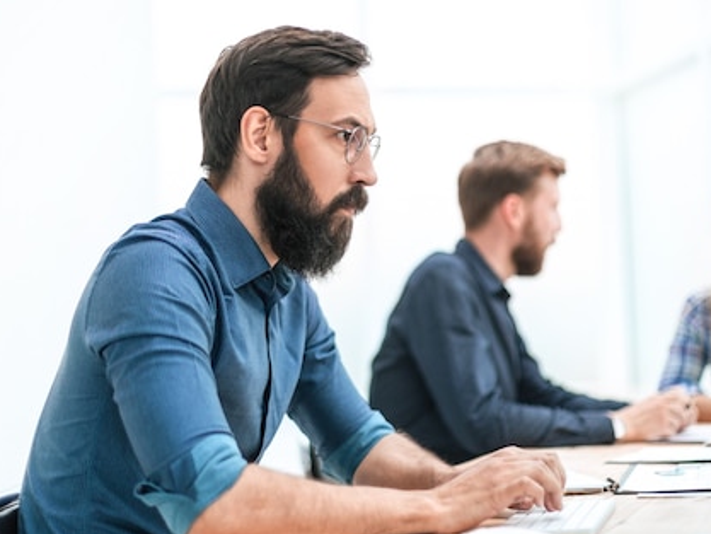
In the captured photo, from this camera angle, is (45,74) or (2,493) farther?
(45,74)

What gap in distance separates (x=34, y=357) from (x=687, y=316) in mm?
2615

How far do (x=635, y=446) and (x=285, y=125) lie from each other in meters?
1.16

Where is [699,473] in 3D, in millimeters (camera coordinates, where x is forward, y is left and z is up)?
(1966, -536, -321)

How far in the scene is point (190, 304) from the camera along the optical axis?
1.56 m

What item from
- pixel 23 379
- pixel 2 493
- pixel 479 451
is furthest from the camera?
pixel 23 379

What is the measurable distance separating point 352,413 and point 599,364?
4.37 m

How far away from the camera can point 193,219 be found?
5.86 ft

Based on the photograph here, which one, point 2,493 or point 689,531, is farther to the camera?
point 2,493

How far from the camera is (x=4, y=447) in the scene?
4.99 meters

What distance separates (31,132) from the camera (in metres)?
5.01

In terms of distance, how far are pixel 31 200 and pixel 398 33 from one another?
6.65 feet

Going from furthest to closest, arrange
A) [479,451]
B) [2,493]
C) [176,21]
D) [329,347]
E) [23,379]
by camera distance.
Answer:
[176,21] → [23,379] → [479,451] → [329,347] → [2,493]

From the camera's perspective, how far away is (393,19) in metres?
6.09

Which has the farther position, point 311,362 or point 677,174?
point 677,174

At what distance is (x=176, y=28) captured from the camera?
234 inches

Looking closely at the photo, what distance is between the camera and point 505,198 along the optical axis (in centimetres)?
328

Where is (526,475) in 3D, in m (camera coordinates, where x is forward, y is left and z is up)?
(1.55, -0.21, -0.25)

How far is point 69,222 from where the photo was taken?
5013 mm

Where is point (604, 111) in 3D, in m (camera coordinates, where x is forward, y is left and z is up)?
(6.08, -1.20, 0.75)

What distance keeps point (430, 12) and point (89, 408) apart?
4769 millimetres

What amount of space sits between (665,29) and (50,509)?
4.33 metres

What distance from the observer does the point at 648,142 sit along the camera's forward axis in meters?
5.76
